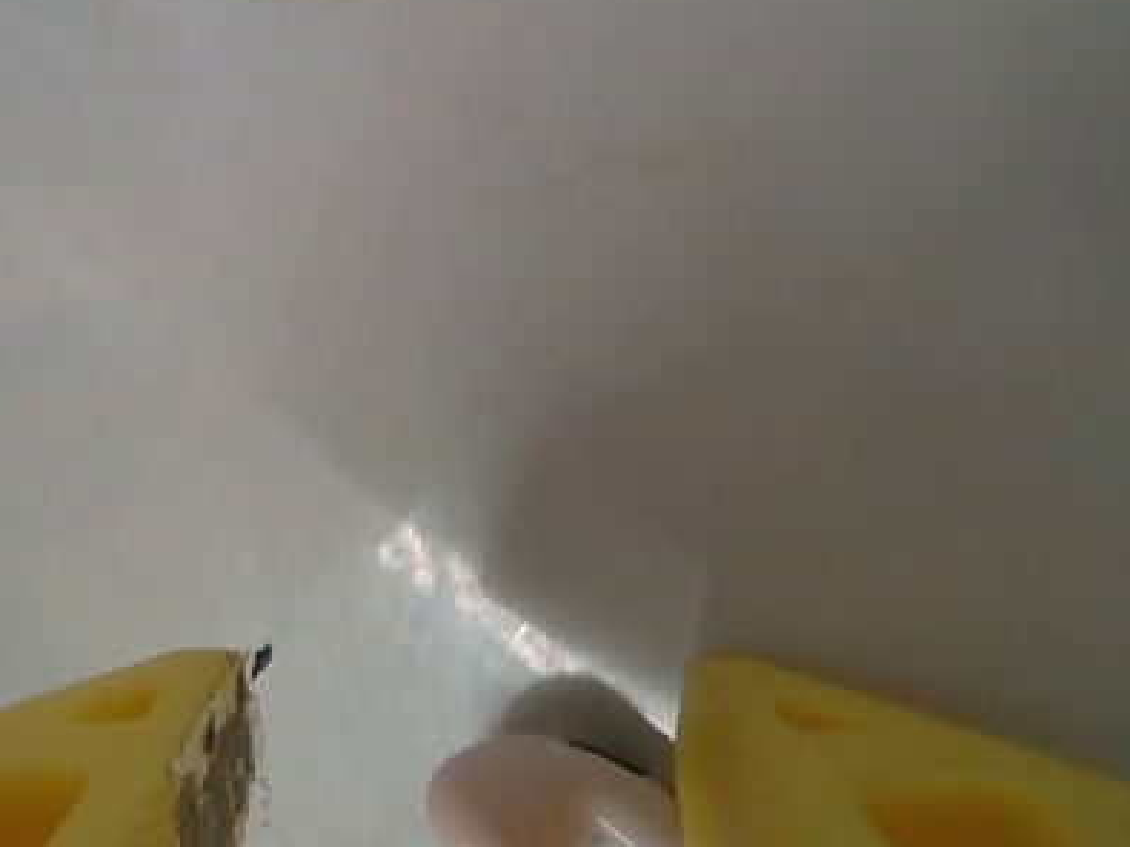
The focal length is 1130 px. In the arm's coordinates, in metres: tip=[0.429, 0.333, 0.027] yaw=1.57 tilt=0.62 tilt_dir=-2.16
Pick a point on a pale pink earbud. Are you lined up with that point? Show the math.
Pale pink earbud: at (522, 802)
Spot straight below the gripper: (519, 658)
Error right in the picture ≈ 0.004 m
Error up in the picture ≈ -0.010 m
Picture right, in the arm's axes = (cos(yaw), sin(yaw)) = (cos(1.57), sin(1.57)) = (0.001, 1.000)
Picture up, in the arm's axes = (-sin(yaw), cos(yaw)) = (-1.000, 0.001)
Move = error right * picture right + error up * picture up = 0.004 * (0.001, 1.000) + (-0.010) * (-1.000, 0.001) = (0.010, 0.004) m
Goal = tip + move = (0.429, 0.333) + (0.010, 0.004) = (0.439, 0.337) m
Length of the move = sqrt(0.010^2 + 0.004^2) = 0.011 m
Lined up (within 0.02 m)? 0.011 < 0.02, so yes
